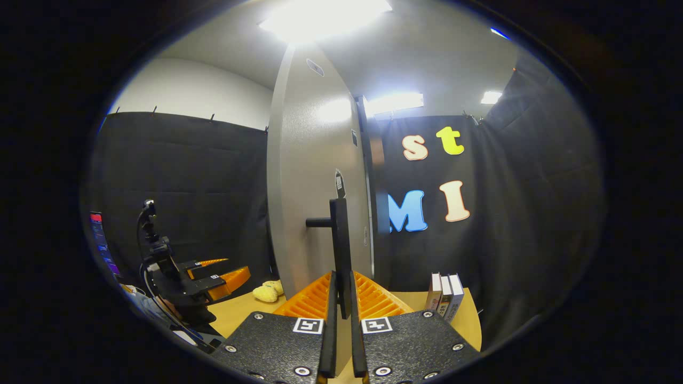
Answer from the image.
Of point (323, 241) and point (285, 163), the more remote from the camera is point (323, 241).
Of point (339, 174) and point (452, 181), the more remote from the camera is point (452, 181).
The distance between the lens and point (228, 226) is 86.5cm.
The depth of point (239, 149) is 98.4cm.
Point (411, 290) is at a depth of 92.3cm.
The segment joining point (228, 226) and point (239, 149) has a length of 58.7cm.
